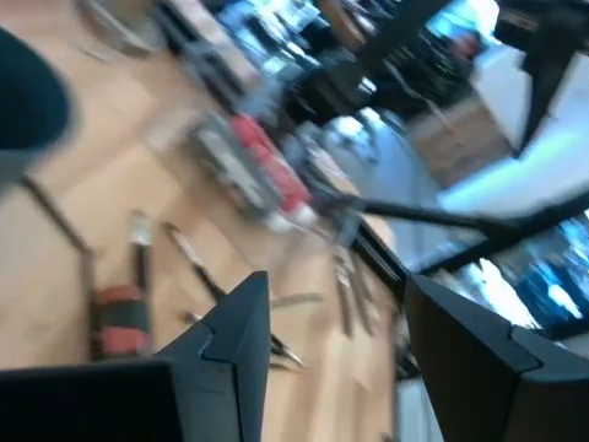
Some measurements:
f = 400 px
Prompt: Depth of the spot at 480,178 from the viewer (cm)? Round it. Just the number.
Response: 459

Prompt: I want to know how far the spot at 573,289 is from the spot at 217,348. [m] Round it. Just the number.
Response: 5.25

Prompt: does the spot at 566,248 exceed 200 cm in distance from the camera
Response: Yes.

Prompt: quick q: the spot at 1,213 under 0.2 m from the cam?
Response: No.

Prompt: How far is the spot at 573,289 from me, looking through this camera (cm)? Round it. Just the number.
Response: 423

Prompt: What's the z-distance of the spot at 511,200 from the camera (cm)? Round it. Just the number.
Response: 432

